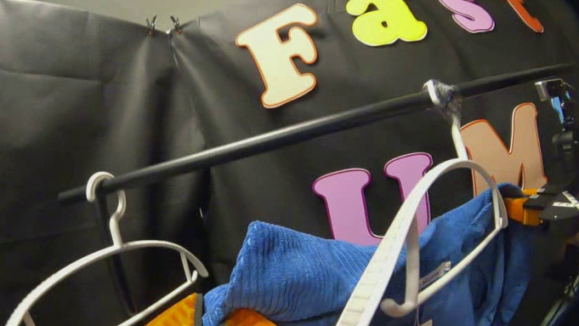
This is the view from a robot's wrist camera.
**Which is further into the scene, the spot at (243, 180) or the black rail at (312, 131)?**
the spot at (243, 180)

**Compared with the spot at (207, 224), is the spot at (10, 23) farther from the camera?**
no

**depth from camera for the spot at (55, 303)**
approx. 267 millimeters

**How far away from the viewer does the spot at (325, 220) sit?**
approx. 672 millimeters

**From this vantage point, how far off is the spot at (378, 167)?**
approx. 650 millimeters

**Give the depth of the spot at (401, 128) relative to the camera.**
approx. 634 millimeters

